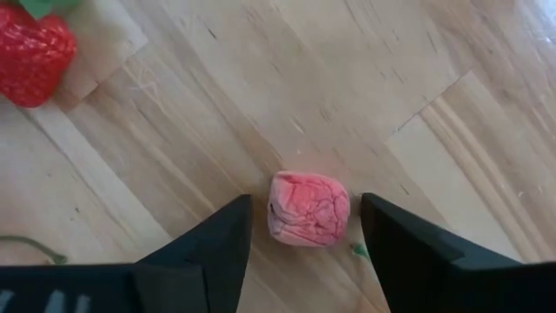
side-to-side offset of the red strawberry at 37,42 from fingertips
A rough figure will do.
left 9 cm
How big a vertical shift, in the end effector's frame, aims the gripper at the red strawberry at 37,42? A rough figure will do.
up 6 cm
